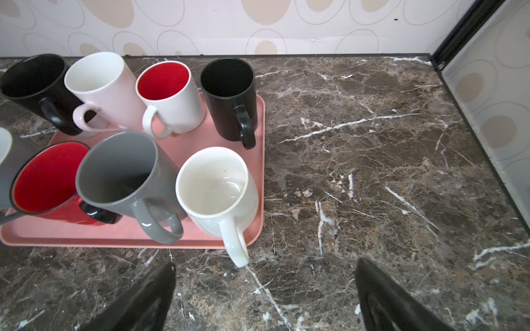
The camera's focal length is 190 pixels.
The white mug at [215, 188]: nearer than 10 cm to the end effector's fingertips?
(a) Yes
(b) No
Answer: b
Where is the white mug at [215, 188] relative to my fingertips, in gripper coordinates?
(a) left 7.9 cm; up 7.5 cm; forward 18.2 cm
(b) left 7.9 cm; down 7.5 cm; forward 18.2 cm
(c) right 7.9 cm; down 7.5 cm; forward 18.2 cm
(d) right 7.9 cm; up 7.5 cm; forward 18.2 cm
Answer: b
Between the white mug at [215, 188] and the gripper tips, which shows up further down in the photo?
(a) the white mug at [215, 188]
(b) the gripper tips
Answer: b
